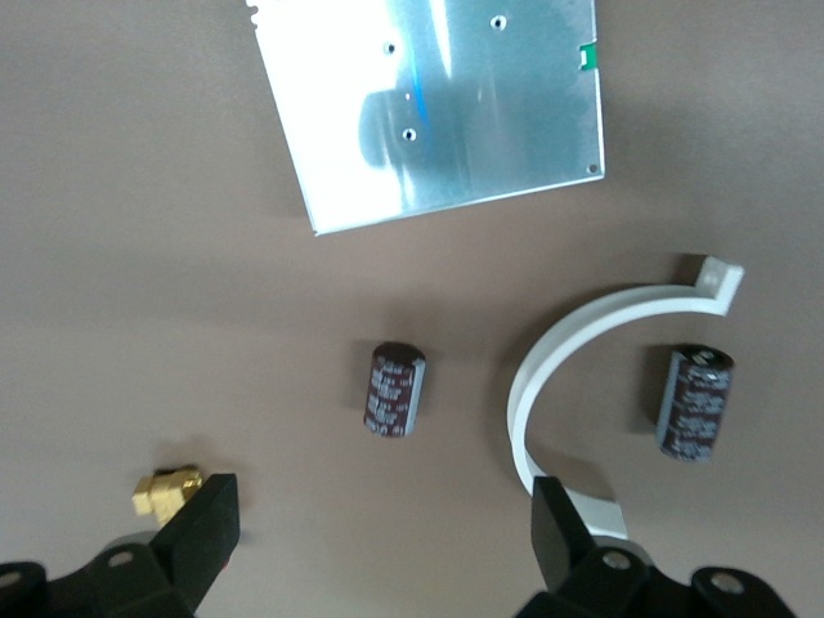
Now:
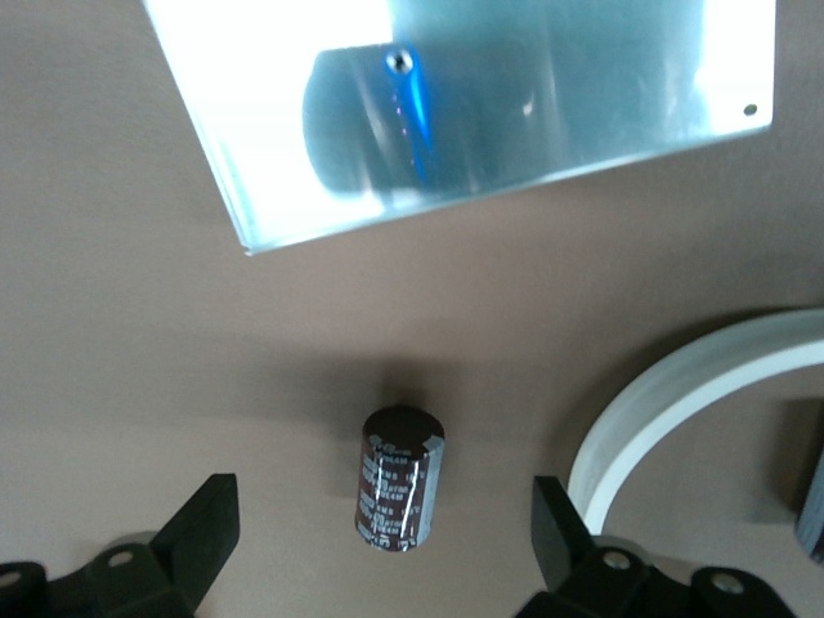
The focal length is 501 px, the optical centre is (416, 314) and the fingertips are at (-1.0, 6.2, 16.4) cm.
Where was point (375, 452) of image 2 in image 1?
[381, 366]
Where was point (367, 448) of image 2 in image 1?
[375, 364]
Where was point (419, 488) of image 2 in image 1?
[408, 392]
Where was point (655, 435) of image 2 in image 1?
[558, 360]
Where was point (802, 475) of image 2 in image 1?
[660, 398]
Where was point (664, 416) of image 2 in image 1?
[565, 347]
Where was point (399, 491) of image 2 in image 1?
[395, 392]
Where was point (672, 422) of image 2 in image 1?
[570, 351]
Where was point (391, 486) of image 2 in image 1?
[390, 389]
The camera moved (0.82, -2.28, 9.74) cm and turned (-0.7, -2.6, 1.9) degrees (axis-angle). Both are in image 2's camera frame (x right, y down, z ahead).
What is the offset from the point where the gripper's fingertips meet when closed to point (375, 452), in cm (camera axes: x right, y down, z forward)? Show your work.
Match in image 1: (381, 366)
Lens distortion: small
Corrected for the turn = (381, 366) rotated by (0.7, 2.6, -1.9) degrees = (405, 360)
Parallax in y = 360 - 452 = -92 px
Pixels from centre = 360 - 314 = 46 px
Depth = (focal length · move down - pixels from centre · move ahead) / parallax = (501 · (-2.28) - 46 · 9.74) / (-92) = (-1142.28 - 448.04) / (-92) = -1590.32 / (-92) = 17.3 cm
Right of the camera = (x - centre x) · depth / focal length = (375 - 416) · 17.3 / 501 = -1.4 cm
Down from the camera = (y - centre y) · depth / focal length = (452 - 314) · 17.3 / 501 = 4.8 cm
From the fingertips = (right, down, depth) - fingertips = (-1.4, 4.8, 17.3) - (-1.0, 6.2, 16.4) = (-0.4, -1.4, 0.9) cm
Between the fingers? maybe
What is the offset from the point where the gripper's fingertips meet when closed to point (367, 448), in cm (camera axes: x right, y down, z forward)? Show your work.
Match in image 1: (375, 364)
Lens distortion: small
Corrected for the turn = (375, 364) rotated by (0.7, 2.6, -1.9) degrees = (399, 359)
Parallax in y = 359 - 448 = -89 px
Pixels from centre = 359 - 314 = 45 px
Depth = (focal length · move down - pixels from centre · move ahead) / parallax = (501 · (-2.28) - 45 · 9.74) / (-89) = (-1142.28 - 438.3) / (-89) = -1580.58 / (-89) = 17.8 cm
Right of the camera = (x - centre x) · depth / focal length = (367 - 416) · 17.8 / 501 = -1.7 cm
Down from the camera = (y - centre y) · depth / focal length = (448 - 314) · 17.8 / 501 = 4.8 cm
From the fingertips = (right, down, depth) - fingertips = (-1.7, 4.8, 17.8) - (-1.0, 6.2, 16.4) = (-0.7, -1.4, 1.4) cm
Between the fingers? maybe
